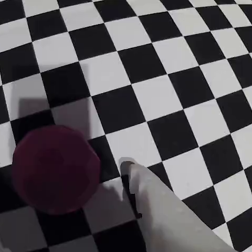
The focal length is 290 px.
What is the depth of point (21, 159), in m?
0.096
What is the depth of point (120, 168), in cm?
12.6
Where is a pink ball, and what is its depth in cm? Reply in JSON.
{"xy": [57, 168], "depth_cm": 9.4}
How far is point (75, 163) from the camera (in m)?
0.097
